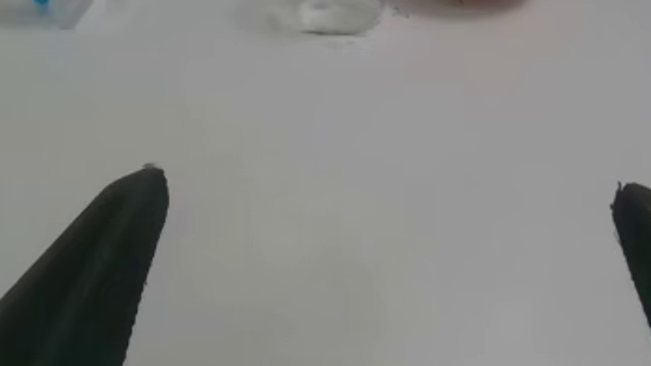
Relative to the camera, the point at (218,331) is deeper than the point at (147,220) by 146 mm.
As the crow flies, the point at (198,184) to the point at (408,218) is 116 mm.
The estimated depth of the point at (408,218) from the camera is 315 mm.
